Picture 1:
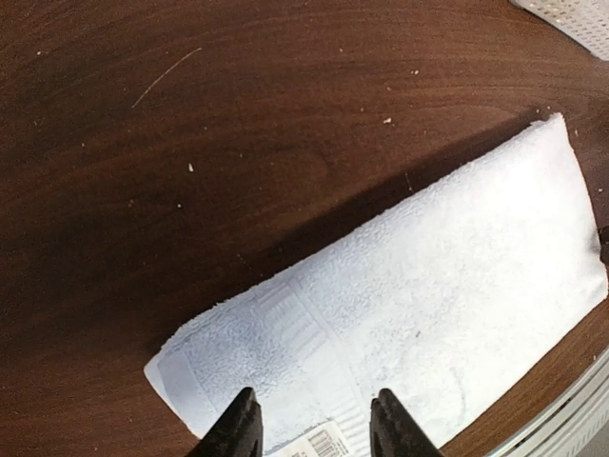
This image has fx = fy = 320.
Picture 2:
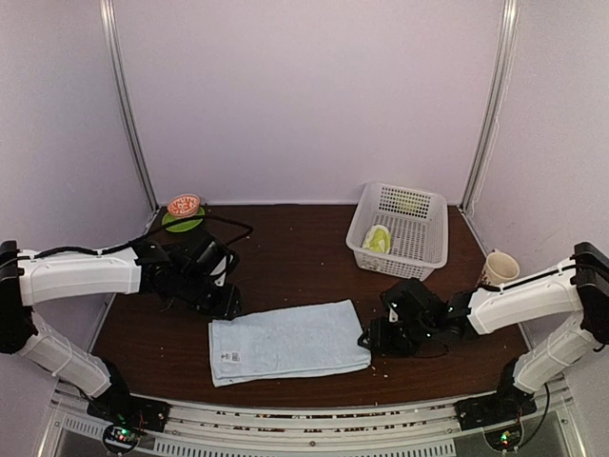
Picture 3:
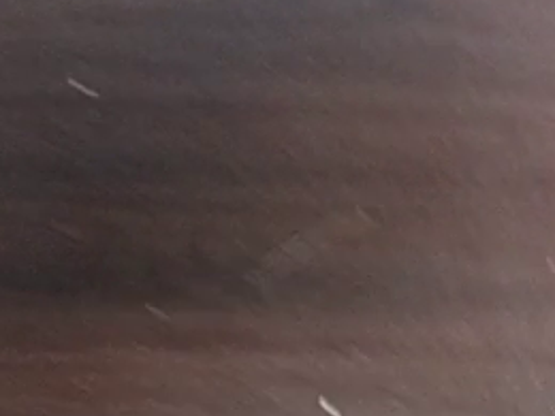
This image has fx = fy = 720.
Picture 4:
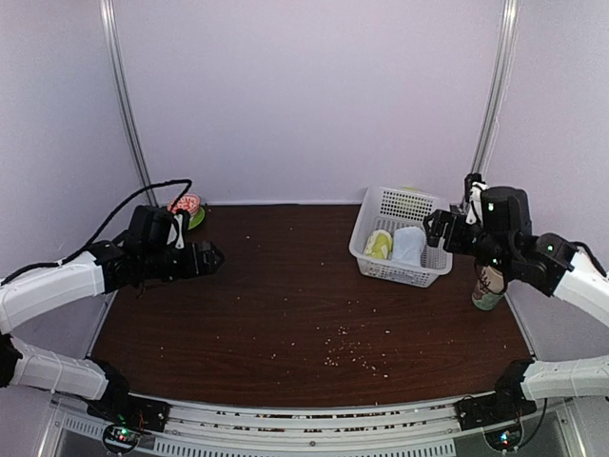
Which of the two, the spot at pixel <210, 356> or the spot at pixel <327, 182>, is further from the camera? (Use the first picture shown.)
the spot at pixel <327, 182>
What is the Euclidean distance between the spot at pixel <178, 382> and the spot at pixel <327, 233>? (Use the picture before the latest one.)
81 mm
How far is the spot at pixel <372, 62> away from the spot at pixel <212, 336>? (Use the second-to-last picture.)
137 mm
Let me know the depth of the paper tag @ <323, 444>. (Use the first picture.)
167 mm
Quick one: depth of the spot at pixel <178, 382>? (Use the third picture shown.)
248 mm
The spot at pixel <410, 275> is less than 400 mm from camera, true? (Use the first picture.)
yes
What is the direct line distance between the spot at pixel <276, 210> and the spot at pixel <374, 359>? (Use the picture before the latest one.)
68 mm
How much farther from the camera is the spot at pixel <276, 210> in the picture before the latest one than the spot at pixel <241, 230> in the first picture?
106 mm
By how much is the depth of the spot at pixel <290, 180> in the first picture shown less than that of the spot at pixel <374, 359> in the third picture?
92 mm
